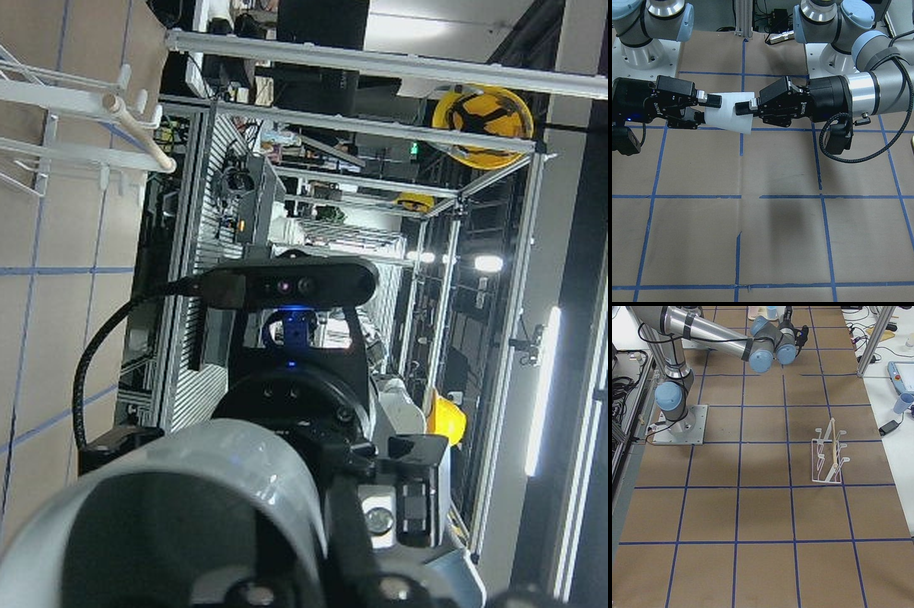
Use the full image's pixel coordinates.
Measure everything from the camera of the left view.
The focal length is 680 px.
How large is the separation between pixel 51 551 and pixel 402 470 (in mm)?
121

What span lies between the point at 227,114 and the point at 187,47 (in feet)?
2.087

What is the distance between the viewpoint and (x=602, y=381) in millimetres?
1309

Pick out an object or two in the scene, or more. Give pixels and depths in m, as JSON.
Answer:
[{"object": "cup", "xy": [177, 521], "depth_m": 0.205}]

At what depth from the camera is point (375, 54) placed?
133.9cm

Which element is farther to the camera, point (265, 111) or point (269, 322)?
point (265, 111)

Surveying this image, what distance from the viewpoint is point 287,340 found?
0.323 metres

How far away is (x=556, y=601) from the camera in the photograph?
0.112 m

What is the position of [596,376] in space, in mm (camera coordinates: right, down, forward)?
(542, 134, 1306)

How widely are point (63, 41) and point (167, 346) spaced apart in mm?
1153

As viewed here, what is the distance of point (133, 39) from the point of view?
113.5 centimetres

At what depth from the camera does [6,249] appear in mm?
803

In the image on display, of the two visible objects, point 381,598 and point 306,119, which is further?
point 306,119

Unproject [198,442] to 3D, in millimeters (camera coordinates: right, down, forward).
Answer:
(-26, 34, 168)

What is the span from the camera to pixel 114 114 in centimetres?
63.4

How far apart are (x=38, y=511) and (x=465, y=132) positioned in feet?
6.172

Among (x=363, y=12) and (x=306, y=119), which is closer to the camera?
(x=306, y=119)

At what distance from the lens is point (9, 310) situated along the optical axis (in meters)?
0.837
